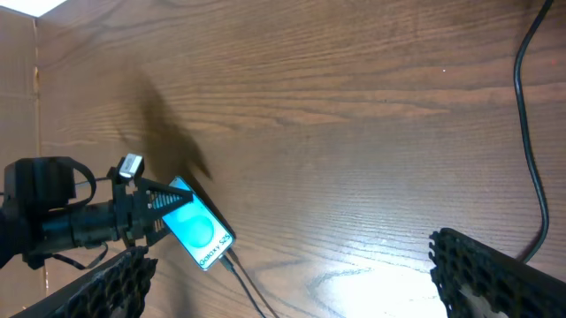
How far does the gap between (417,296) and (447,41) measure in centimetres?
27.5

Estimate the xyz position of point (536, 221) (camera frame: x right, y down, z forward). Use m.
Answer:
(0.237, 0.059, 0.263)

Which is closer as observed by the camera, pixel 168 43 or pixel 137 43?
pixel 168 43

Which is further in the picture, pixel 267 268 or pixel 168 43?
pixel 168 43

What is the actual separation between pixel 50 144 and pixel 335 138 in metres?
0.766

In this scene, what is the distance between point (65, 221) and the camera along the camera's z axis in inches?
14.01

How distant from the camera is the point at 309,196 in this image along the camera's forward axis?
1.239 feet

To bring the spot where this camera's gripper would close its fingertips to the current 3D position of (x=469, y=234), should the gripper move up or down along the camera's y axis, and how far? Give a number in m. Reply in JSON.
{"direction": "down", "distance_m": 0.044}

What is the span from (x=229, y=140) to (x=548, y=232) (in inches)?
15.05

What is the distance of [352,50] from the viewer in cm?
34.4

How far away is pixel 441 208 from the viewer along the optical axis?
301mm

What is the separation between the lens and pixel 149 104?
1.754 ft

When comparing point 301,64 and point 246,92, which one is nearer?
point 301,64

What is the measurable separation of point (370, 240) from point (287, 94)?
0.699 feet

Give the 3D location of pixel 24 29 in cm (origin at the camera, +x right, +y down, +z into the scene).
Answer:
(-67.4, -33.7, 75.1)

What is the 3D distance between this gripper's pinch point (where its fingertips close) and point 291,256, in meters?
0.315

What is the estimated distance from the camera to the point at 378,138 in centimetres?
33.2

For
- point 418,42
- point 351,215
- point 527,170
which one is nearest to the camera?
point 527,170

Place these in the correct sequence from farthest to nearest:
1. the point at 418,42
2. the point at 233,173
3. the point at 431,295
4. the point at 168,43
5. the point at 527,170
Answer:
the point at 168,43, the point at 233,173, the point at 418,42, the point at 527,170, the point at 431,295

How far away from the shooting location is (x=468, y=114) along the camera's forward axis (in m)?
0.287

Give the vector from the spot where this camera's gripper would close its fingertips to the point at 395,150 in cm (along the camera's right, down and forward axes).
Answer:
(13.0, -4.3, 22.8)

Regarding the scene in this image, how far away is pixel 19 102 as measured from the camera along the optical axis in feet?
2.416

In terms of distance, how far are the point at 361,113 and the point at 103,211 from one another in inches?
13.70

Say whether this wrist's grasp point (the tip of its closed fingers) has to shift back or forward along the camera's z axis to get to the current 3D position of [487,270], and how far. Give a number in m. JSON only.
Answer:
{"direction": "back", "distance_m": 0.027}

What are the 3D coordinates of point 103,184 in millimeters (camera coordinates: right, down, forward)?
(-385, 58, 619)

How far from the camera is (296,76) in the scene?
0.382 metres

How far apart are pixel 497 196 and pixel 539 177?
0.037 metres
